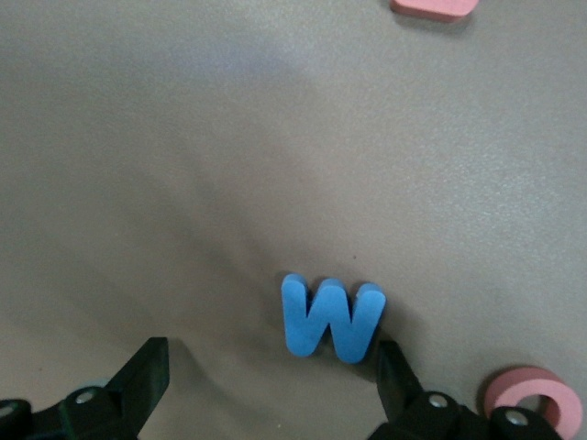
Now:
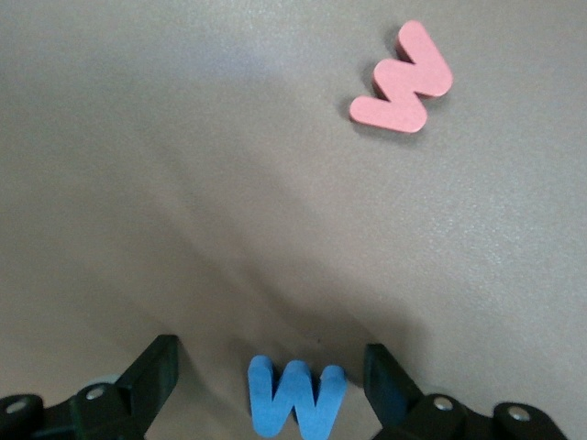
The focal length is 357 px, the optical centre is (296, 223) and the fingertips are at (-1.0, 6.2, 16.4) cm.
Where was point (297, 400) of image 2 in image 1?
[333, 316]
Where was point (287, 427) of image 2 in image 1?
[321, 349]
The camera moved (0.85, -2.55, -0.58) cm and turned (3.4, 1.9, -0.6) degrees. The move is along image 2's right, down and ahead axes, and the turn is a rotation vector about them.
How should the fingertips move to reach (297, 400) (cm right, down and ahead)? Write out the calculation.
Match in image 1: (333, 316)
Lens distortion: small
With the camera's turn undone = (333, 316) rotated by (-3.4, -1.9, 0.6) degrees = (321, 339)
Parallax in y = 339 - 400 = -61 px
Pixels from centre = 339 - 223 = 116 px
Depth = (focal length * move down - pixels from centre * move ahead) / parallax = (357 * (-2.55) - 116 * (-0.58)) / (-61) = (-910.35 - (-67.28)) / (-61) = -843.07 / (-61) = 13.8 cm
Right of the camera = (x - centre x) * depth / focal length = (297 - 296) * 13.8 / 357 = 0.0 cm
Down from the camera = (y - centre y) * depth / focal length = (400 - 223) * 13.8 / 357 = 6.8 cm
Offset = (right, down, depth) - fingertips = (0.0, 6.8, 13.8) - (-1.0, 6.2, 16.4) = (1.0, 0.6, -2.6) cm
Would closing now pinch that exact spot? maybe
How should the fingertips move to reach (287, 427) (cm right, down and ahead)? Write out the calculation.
Match in image 1: (321, 349)
Lens distortion: small
With the camera's turn undone = (321, 349) rotated by (-3.4, -1.9, 0.6) degrees = (308, 373)
Parallax in y = 373 - 427 = -54 px
Pixels from centre = 373 - 223 = 150 px
Depth = (focal length * move down - pixels from centre * move ahead) / parallax = (357 * (-2.55) - 150 * (-0.58)) / (-54) = (-910.35 - (-87)) / (-54) = -823.35 / (-54) = 15.2 cm
Right of the camera = (x - centre x) * depth / focal length = (287 - 296) * 15.2 / 357 = -0.4 cm
Down from the camera = (y - centre y) * depth / focal length = (427 - 223) * 15.2 / 357 = 8.7 cm
Offset = (right, down, depth) - fingertips = (-0.4, 8.7, 15.2) - (-1.0, 6.2, 16.4) = (0.6, 2.5, -1.2) cm
Would closing now pinch that exact spot? no
